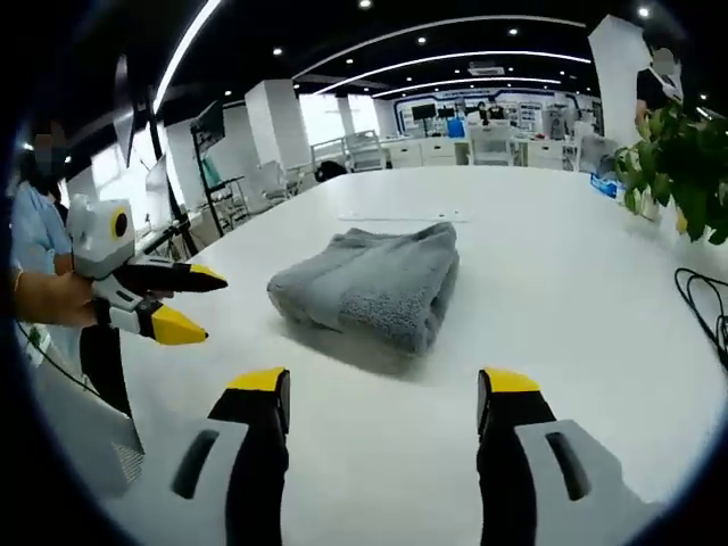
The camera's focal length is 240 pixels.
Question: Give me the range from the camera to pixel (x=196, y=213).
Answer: 185.1 centimeters

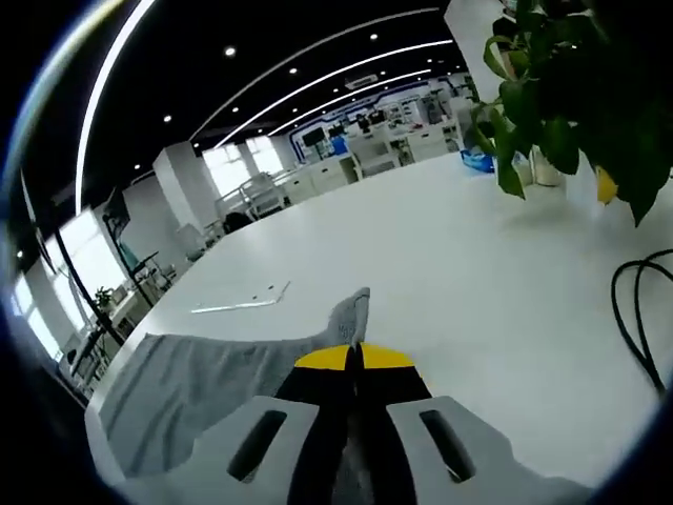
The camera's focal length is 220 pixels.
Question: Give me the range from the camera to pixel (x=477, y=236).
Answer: 25.5 centimeters

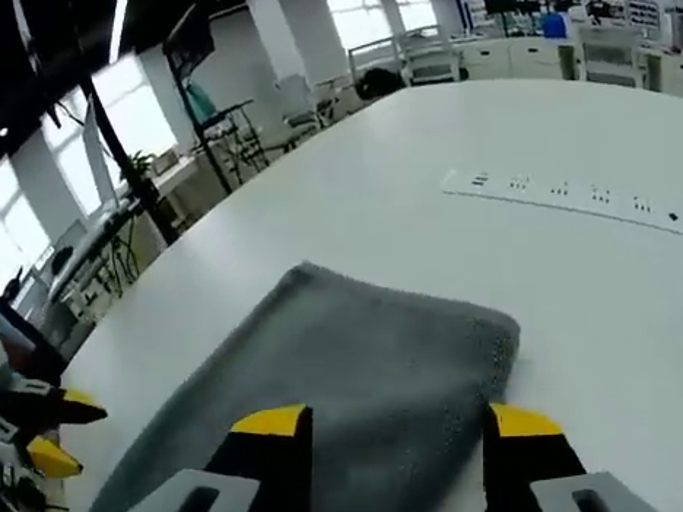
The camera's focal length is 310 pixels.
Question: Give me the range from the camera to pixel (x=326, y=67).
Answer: 367.6 centimeters

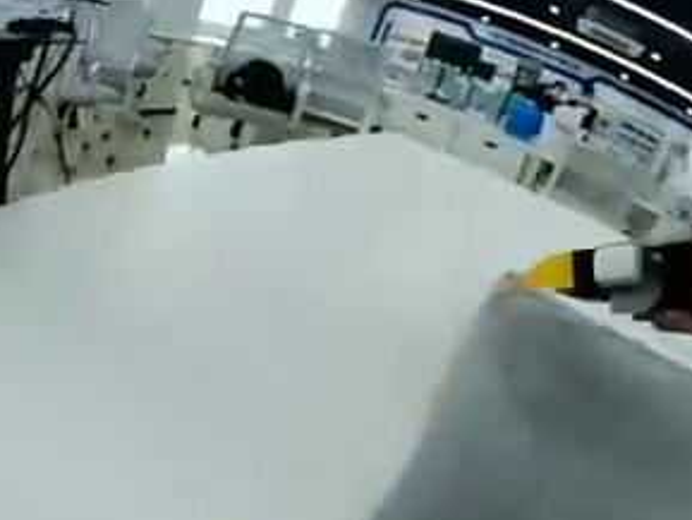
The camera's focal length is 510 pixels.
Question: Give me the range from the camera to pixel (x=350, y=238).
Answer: 41.4 centimeters

